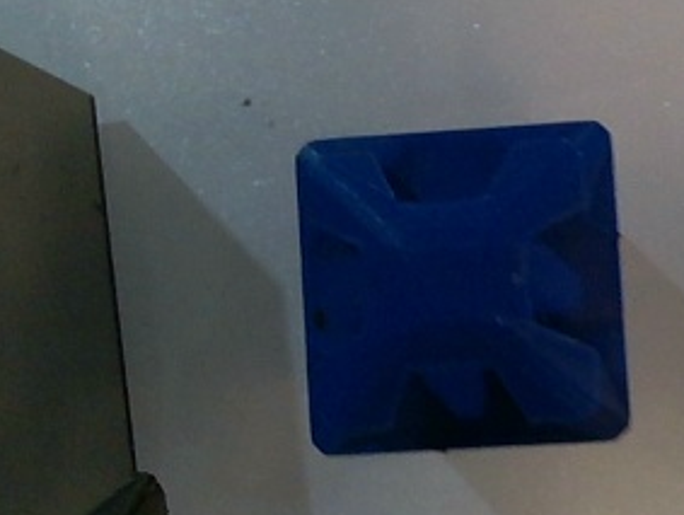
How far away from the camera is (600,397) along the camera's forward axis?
0.379ft

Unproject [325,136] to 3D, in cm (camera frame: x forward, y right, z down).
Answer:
(20.4, -0.3, -2.5)

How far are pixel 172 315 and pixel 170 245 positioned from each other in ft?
0.048

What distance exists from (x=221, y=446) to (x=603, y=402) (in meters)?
0.108

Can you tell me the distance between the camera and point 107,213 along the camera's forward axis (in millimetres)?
212

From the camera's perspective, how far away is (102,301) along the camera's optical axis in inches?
8.05

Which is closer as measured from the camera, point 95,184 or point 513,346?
point 513,346

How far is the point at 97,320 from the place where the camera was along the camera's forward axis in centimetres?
20.2

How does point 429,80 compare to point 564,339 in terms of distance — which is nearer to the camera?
point 564,339

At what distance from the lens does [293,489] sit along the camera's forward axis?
0.202 meters

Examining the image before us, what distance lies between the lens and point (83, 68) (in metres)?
0.215

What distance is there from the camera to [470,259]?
11.4cm

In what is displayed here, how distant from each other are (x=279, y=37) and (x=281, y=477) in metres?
0.092

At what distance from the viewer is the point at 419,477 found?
0.649ft

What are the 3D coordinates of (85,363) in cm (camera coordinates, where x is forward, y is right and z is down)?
(19.3, -4.8, 2.1)

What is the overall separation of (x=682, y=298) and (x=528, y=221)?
9.1 centimetres

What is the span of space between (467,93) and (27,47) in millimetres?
94

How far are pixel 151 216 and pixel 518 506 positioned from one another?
9.8 cm

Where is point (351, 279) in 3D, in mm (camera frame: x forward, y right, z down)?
(119, 1, 3)

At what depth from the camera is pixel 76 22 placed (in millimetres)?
215

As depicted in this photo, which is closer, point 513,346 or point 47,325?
point 513,346
